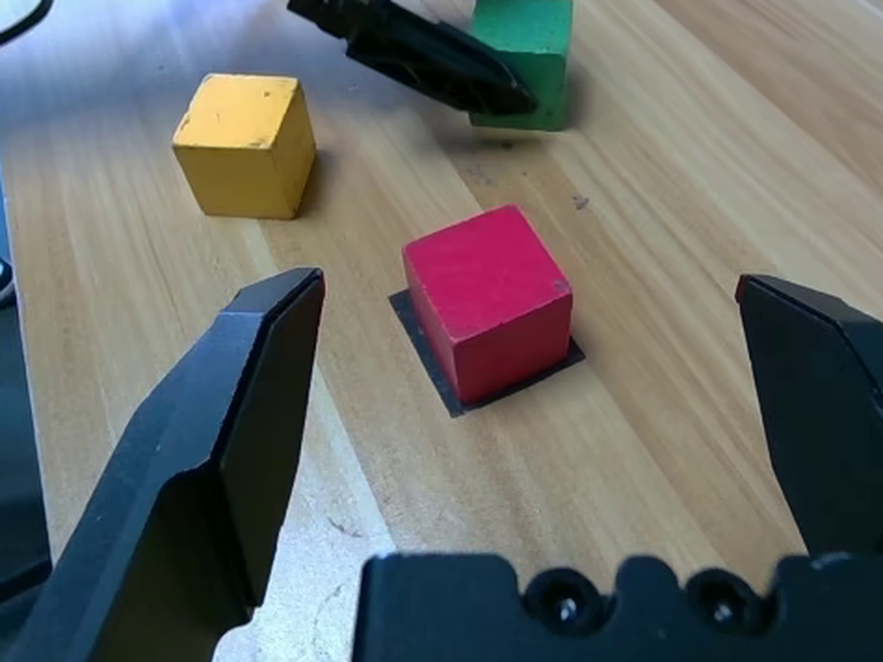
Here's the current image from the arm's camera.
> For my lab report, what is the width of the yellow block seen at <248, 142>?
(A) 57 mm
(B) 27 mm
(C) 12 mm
A
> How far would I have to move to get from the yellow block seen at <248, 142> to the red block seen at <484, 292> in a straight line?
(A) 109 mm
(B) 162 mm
A
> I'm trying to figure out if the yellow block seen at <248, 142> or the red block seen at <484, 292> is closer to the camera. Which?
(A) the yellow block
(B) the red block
B
